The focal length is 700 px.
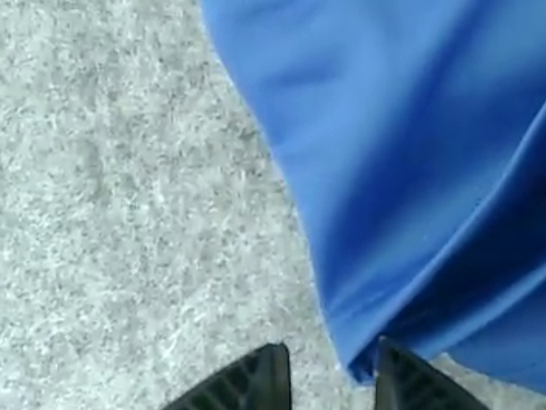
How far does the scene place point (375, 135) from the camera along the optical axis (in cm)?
14.3

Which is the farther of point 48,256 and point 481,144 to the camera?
point 48,256

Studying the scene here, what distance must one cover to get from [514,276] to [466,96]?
0.038 metres

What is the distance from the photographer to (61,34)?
189mm

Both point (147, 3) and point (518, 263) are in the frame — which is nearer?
point (518, 263)

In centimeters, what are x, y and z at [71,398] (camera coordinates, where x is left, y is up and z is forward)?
(5.3, -5.2, 19.0)

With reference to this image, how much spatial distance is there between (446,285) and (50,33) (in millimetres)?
122

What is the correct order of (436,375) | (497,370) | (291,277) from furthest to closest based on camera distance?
(291,277) → (497,370) → (436,375)

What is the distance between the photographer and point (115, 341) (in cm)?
18.7

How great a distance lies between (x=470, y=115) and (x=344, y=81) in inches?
1.07

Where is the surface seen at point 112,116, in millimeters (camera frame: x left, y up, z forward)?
(41, 23, 187)

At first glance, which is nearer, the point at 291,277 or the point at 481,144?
the point at 481,144

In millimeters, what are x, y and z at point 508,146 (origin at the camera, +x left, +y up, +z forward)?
(-48, 12, 140)

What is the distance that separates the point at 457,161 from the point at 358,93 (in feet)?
0.082

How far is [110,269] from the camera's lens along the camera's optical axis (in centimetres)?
18.7

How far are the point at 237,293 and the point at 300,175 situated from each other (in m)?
0.044

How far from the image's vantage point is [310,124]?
0.493 ft

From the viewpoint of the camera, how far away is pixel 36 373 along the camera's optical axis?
0.192 m

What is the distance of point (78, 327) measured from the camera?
7.44 inches

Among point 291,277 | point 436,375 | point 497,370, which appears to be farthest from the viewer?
point 291,277

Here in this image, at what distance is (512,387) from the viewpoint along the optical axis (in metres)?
0.163

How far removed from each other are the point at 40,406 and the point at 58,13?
10.3 cm

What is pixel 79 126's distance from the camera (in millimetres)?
189
